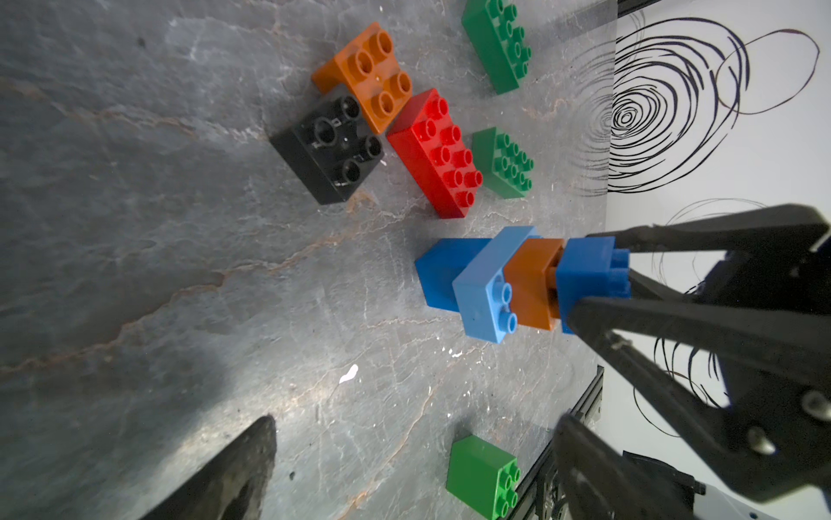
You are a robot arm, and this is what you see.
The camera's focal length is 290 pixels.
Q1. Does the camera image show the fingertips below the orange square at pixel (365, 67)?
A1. yes

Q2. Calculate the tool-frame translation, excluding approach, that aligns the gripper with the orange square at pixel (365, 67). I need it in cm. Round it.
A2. 2 left and 10 up

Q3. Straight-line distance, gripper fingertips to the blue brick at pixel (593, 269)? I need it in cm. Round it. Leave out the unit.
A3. 9

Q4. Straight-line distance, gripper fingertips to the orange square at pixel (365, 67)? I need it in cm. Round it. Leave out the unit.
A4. 13

